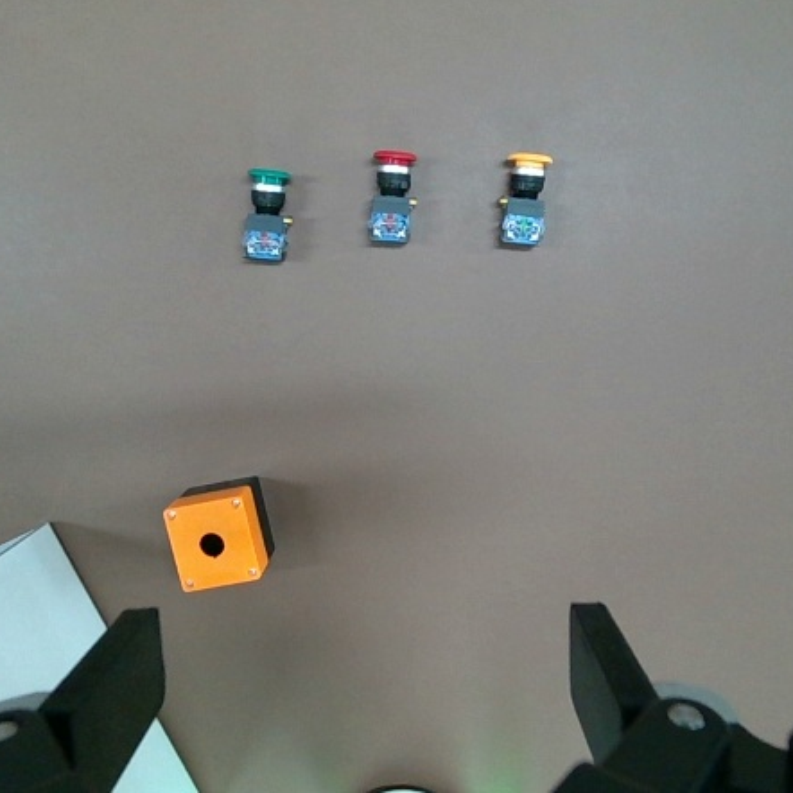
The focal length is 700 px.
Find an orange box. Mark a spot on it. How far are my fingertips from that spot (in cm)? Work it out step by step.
Where the fingertips would meet: pixel (365, 618), depth: about 16.4 cm
Orange box: pixel (217, 524), depth: about 60.5 cm
Forward = object depth - fingertip depth = 60.5 - 16.4 = 44.1 cm
Right of the fingertips: about -15.8 cm
Down from the fingertips: about 8.0 cm
Straight-line distance = sqrt(forward^2 + right^2 + down^2) = sqrt(44.1^2 + (-15.8)^2 + 8.0^2) = 47.5 cm
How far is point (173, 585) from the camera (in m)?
0.678
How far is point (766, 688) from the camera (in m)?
0.684
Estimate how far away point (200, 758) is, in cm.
70.5
